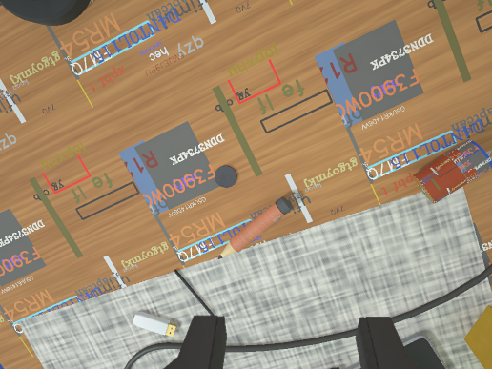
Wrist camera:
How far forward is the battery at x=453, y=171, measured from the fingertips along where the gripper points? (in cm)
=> roughly 19 cm
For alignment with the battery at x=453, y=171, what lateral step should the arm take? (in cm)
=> right by 15 cm
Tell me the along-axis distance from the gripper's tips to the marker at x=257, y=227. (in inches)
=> roughly 7 in
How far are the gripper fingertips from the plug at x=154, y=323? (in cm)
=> roughly 33 cm
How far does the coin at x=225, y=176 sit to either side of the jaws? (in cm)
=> left by 6 cm
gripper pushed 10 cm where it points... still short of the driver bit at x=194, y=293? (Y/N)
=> Y
